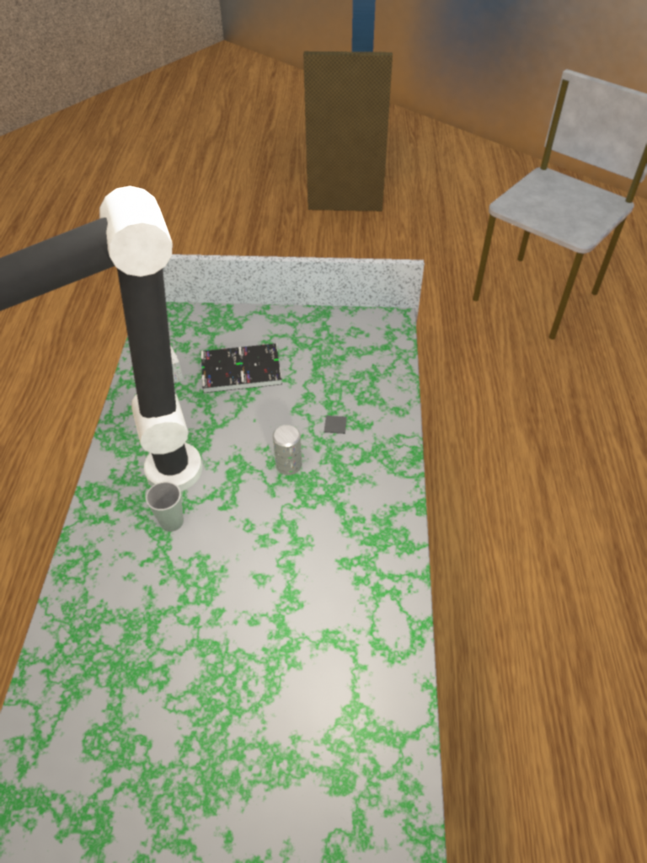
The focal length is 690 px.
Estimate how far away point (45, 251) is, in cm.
115.0
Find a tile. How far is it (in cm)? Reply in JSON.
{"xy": [335, 424], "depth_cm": 178.9}
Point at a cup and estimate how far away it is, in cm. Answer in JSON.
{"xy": [164, 500], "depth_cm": 158.6}
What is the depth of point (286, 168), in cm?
376.3
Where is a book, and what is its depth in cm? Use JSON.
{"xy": [240, 367], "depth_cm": 190.3}
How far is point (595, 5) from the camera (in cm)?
316.9
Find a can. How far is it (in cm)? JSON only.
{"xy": [287, 449], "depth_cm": 160.7}
